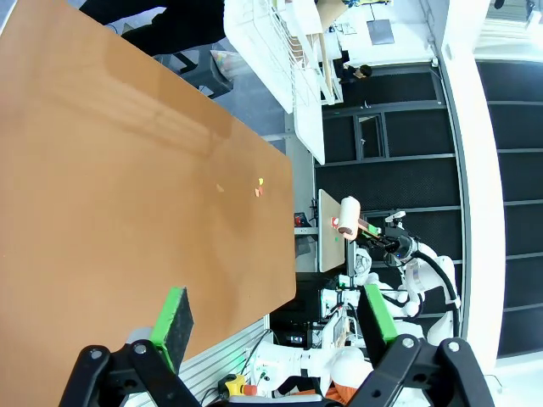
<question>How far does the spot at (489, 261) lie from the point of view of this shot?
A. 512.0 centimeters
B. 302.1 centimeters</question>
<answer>B. 302.1 centimeters</answer>
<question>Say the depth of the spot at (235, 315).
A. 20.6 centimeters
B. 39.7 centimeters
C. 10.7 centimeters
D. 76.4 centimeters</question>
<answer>D. 76.4 centimeters</answer>
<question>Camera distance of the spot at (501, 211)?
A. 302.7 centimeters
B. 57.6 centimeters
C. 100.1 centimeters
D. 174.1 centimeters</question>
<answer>A. 302.7 centimeters</answer>
